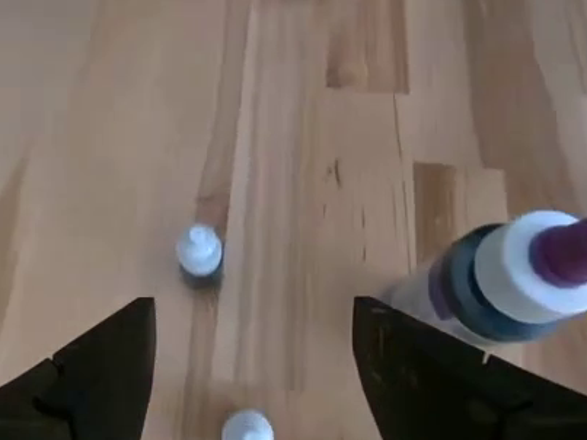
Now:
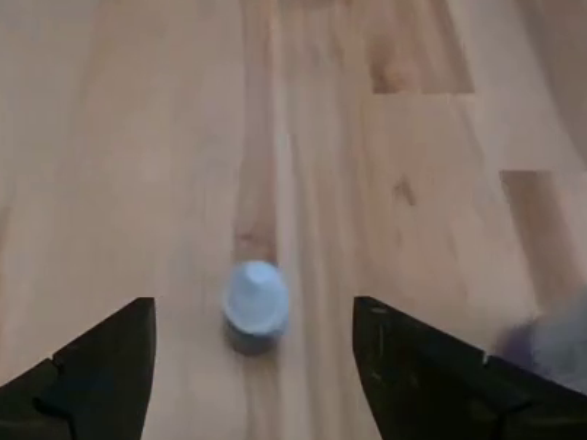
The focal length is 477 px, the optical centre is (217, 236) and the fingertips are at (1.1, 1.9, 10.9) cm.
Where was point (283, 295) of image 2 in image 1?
[225, 246]
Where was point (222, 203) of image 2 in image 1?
[190, 171]
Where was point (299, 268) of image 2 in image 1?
[244, 227]
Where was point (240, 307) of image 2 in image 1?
[189, 256]
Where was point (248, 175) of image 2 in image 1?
[213, 151]
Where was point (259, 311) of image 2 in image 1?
[204, 258]
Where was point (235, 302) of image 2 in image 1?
[186, 252]
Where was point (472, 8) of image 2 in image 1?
[425, 13]
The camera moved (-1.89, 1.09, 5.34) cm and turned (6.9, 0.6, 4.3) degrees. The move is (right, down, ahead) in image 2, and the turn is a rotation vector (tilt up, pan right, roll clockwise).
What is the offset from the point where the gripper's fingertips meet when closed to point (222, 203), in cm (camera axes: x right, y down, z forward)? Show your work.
In image 1: (190, 171)
Lens distortion: small
Without the rotation = (190, 171) rotated by (-6.9, -0.6, -4.3) degrees = (183, 231)
Disparity in x = 183 − 222 = -39 px
Pixels from centre = 183 − 217 = -34 px
Depth = (focal length × move right − pixels from centre × move ahead) ÷ disparity = (477 × (-1.89) − (-34) × 5.34) ÷ (-39) = (-901.53 − (-181.56)) ÷ (-39) = -719.97 ÷ (-39) = 18.5 cm
Right of the camera = (x − centre x) × depth ÷ focal length = (222 − 217) × 18.5 ÷ 477 = 0.2 cm
Down from the camera = (y − centre y) × depth ÷ focal length = (203 − 236) × 18.5 ÷ 477 = -1.3 cm
Offset = (right, down, depth) − fingertips = (0.2, -1.3, 18.5) − (1.1, 1.9, 10.9) = (-0.9, -3.2, 7.6) cm
Would the fingertips close on that exact spot? no
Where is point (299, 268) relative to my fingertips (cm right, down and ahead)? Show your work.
In image 1: (244, 227)
Lens distortion: small
Without the rotation = (244, 227) rotated by (-6.9, -0.6, -4.3) degrees = (241, 283)
Disparity in x = 241 − 299 = -58 px
Pixels from centre = 241 − 217 = 24 px
Depth = (focal length × move right − pixels from centre × move ahead) ÷ disparity = (477 × (-1.89) − 24 × 5.34) ÷ (-58) = (-901.53 − 128.16) ÷ (-58) = -1029.69 ÷ (-58) = 17.8 cm
Right of the camera = (x − centre x) × depth ÷ focal length = (299 − 217) × 17.8 ÷ 477 = 3.1 cm
Down from the camera = (y − centre y) × depth ÷ focal length = (268 − 236) × 17.8 ÷ 477 = 1.2 cm
Offset = (right, down, depth) − fingertips = (3.1, 1.2, 17.8) − (1.1, 1.9, 10.9) = (2.0, -0.7, 6.9) cm
Would the fingertips close on that exact spot? no
